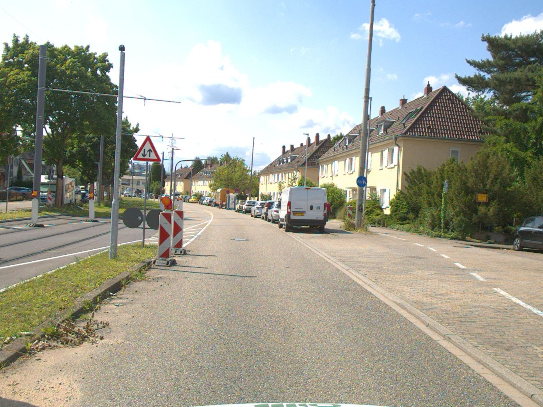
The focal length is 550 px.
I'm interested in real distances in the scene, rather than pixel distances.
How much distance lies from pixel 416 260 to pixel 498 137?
21655 mm

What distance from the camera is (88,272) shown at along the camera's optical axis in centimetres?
1016

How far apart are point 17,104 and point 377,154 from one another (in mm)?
27239

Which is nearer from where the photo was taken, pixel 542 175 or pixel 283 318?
pixel 283 318

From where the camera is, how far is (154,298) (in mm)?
8427

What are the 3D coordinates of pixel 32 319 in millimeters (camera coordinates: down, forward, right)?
(1299, 6426, -2811)

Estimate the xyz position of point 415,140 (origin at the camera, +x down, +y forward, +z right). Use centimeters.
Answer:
(-422, 3872, 1014)

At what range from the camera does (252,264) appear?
524 inches

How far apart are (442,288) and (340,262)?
4167 millimetres

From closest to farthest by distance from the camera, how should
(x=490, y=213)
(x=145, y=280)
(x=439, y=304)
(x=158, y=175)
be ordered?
(x=439, y=304)
(x=145, y=280)
(x=158, y=175)
(x=490, y=213)

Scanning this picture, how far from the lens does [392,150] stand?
41.5 meters

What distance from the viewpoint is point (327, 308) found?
800 cm

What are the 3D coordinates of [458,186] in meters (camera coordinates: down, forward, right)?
(-0.85, 28.33, 9.65)

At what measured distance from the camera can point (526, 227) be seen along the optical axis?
78.9 feet

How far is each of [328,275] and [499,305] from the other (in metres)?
3.77

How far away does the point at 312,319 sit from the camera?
7183 millimetres

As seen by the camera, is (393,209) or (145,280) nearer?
(145,280)

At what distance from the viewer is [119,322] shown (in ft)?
22.3

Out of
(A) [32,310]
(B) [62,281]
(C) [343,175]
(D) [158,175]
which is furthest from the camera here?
(C) [343,175]

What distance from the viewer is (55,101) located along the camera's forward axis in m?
39.8

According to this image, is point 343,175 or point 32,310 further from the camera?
point 343,175

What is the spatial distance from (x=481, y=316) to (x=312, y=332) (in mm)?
2728

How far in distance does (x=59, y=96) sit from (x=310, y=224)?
22.8 meters
